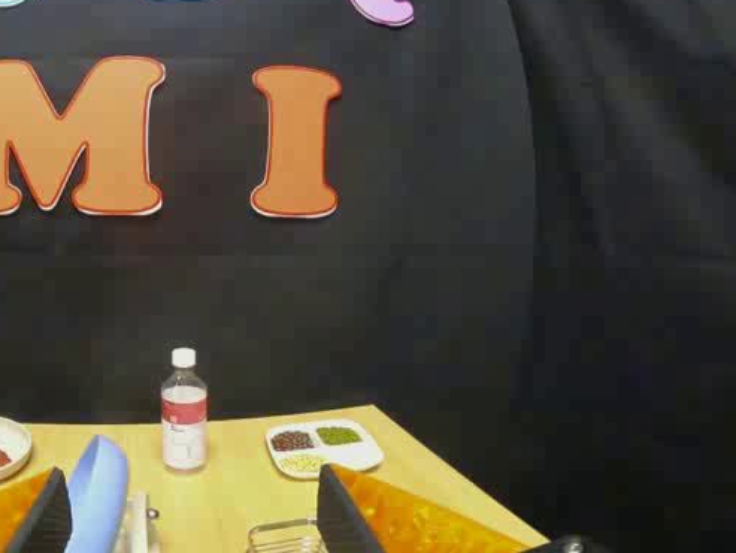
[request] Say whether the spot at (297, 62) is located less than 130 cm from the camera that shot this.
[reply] Yes.
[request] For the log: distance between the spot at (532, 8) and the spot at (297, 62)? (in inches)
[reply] 22.9 in.
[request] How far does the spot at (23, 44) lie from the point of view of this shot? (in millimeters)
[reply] 565 mm.
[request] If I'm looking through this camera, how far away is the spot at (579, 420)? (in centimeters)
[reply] 88.9 cm.
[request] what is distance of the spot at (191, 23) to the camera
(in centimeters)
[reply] 68.5 cm.
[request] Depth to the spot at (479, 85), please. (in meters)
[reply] 0.922 m.
